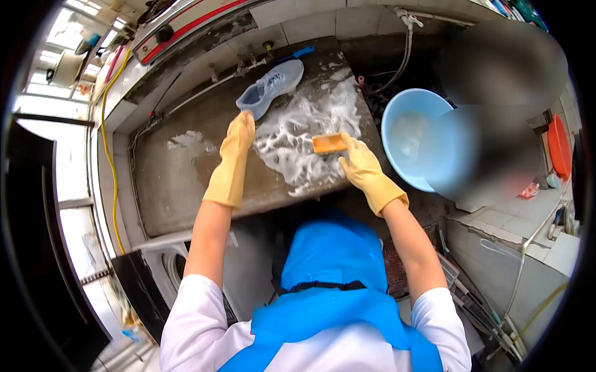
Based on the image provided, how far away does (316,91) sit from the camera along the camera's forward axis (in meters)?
0.64

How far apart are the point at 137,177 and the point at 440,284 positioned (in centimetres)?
124.7

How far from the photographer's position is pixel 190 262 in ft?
0.89

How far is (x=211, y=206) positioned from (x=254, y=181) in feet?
1.08

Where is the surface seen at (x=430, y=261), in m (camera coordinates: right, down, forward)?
(0.233, 0.145, 0.248)

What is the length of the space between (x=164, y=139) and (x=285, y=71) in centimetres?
64.0

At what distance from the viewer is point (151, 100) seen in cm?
59.8

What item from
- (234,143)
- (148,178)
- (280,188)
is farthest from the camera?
(148,178)

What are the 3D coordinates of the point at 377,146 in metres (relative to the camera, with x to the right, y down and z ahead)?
(0.278, -0.111, 0.609)

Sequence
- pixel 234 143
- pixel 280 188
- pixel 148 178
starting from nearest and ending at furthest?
pixel 234 143
pixel 280 188
pixel 148 178

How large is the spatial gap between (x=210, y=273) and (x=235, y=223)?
54.2 centimetres

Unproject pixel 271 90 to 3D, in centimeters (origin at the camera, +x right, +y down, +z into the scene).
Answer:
(-7.9, -28.8, 57.3)

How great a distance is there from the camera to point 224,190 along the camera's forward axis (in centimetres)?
36.4

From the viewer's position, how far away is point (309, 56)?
0.64m

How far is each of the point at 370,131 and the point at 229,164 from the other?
47.7 centimetres

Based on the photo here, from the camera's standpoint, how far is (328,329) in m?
0.18

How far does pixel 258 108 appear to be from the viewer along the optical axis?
61.5cm

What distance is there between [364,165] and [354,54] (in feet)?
2.07

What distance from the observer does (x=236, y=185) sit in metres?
0.39

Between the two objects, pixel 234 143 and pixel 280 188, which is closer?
pixel 234 143

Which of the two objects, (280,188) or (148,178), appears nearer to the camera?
(280,188)

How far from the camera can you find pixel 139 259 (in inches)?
22.14
